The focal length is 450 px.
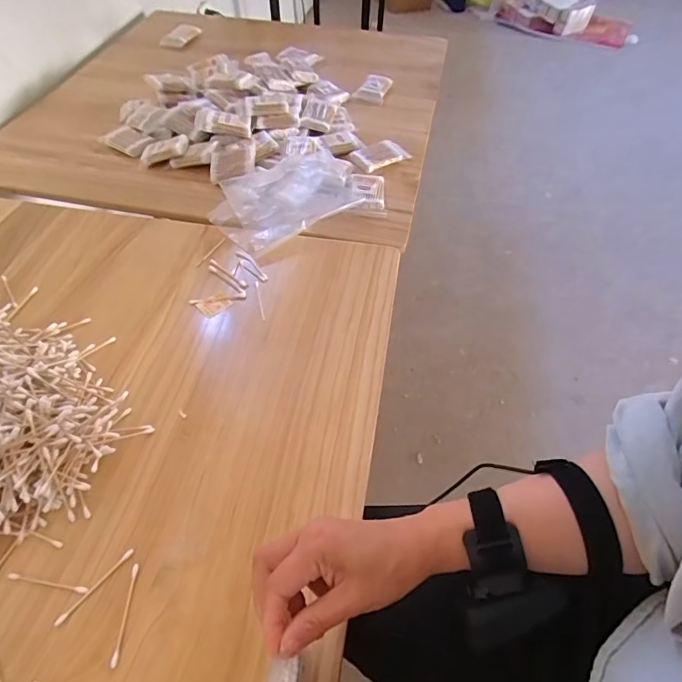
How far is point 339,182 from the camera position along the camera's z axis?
72.1 centimetres

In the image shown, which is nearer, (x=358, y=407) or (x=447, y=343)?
(x=358, y=407)

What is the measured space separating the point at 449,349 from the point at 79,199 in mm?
901

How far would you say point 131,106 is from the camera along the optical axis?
88.7 centimetres

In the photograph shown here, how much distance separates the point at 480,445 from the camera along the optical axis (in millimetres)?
1046

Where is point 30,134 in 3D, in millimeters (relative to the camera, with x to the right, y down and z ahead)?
(-591, -393, 856)

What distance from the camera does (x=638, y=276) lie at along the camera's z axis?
1527 millimetres

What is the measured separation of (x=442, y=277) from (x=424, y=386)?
0.404 m

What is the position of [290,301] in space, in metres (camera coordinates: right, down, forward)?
(-0.067, -0.052, 0.593)

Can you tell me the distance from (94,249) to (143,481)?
38.0 centimetres

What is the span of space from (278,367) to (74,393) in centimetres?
21.4

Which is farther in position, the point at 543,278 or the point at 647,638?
the point at 543,278

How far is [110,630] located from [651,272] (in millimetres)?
1801

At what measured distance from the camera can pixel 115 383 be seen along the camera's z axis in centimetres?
51.0

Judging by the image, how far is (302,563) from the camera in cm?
29.4

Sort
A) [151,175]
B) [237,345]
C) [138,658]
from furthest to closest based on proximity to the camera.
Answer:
[151,175] > [237,345] > [138,658]

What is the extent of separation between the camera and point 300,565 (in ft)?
0.963

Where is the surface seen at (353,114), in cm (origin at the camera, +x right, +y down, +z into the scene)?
(2.6, -44.7, 88.4)

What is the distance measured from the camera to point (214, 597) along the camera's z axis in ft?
1.247

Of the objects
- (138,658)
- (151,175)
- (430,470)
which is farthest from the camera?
(430,470)

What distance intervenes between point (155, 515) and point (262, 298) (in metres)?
0.286

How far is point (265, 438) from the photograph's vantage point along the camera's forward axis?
0.472 metres

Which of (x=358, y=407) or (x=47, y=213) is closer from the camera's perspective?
(x=358, y=407)
